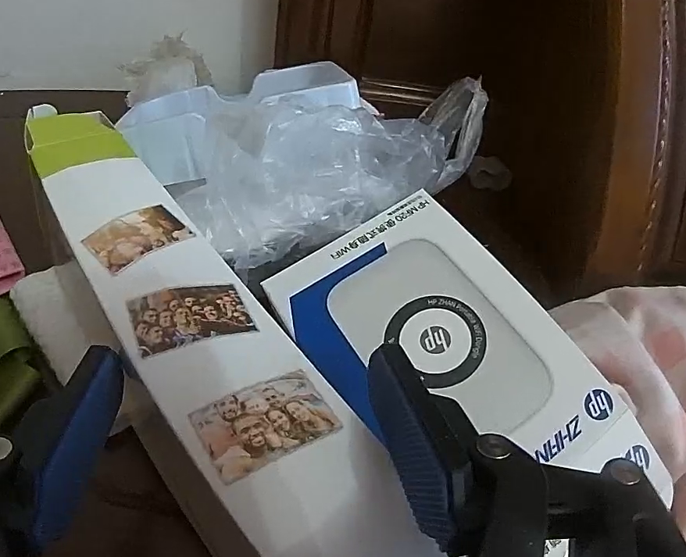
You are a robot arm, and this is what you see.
camera to point (x=325, y=262) distance pls
0.177m
Report the depth value at the white box at (x=216, y=351).
0.114m
Which is the more distant of point (x=567, y=309) and point (x=504, y=156)?
Point (x=504, y=156)
Point (x=53, y=216) — depth?
0.137m
Give me the depth of point (x=237, y=466).
0.097m
Check whether the distance from the camera to point (x=652, y=233) exceeds 0.1m.
Yes
I'd like the distance from the camera to point (x=580, y=221).
0.247m
